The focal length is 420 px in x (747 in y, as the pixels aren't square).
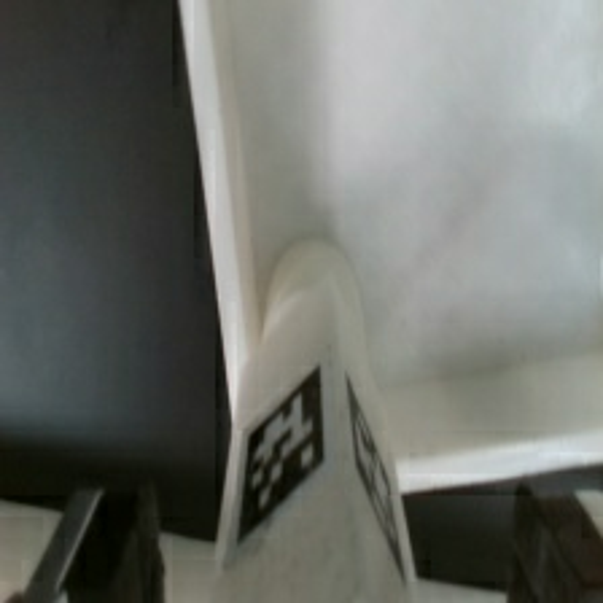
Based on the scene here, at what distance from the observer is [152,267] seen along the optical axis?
0.491 feet

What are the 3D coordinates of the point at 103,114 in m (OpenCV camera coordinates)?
(-0.065, -0.033, 0.138)

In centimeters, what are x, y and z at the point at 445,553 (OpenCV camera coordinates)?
(5.7, 5.9, 17.5)

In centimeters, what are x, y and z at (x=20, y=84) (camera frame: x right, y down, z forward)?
(-9.1, -3.8, 13.6)

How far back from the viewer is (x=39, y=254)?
149 mm

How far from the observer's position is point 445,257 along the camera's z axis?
146mm

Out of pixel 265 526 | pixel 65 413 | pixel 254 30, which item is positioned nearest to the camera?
pixel 265 526

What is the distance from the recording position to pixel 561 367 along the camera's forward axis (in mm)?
154

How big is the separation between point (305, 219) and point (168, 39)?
0.175ft

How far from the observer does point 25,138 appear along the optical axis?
0.140m

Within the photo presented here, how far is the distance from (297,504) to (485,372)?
4.15 inches

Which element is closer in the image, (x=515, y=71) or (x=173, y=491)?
(x=515, y=71)

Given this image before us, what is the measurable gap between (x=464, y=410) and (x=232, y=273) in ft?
0.271

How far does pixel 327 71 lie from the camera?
13.3cm

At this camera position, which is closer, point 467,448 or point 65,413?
point 467,448

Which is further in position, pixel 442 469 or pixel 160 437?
pixel 160 437

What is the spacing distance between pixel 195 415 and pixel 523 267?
0.122m

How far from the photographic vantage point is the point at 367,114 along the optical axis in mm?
136

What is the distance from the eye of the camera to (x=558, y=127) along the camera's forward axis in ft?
0.449

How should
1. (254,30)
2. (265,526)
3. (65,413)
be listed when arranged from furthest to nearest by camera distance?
(65,413), (254,30), (265,526)

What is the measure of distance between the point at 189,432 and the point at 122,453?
0.027 metres

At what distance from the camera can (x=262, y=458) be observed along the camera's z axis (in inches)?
3.42

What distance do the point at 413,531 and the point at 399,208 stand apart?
0.078m
